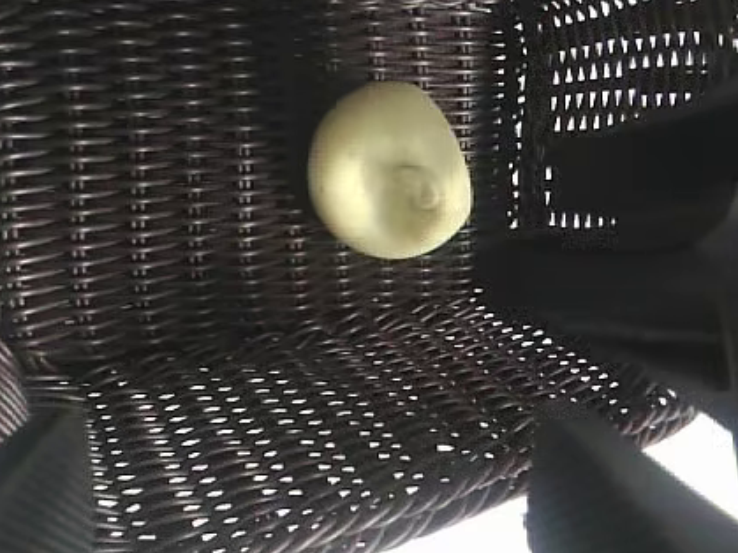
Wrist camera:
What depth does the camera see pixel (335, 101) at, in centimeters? Approximately 33.1 cm
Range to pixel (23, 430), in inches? Approximately 4.1 in
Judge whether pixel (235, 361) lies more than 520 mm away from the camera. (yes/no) No
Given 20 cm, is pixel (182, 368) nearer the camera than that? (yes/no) No
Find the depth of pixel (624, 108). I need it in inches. Approximately 13.8 in
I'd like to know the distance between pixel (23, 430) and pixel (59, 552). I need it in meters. Approximately 0.014 m
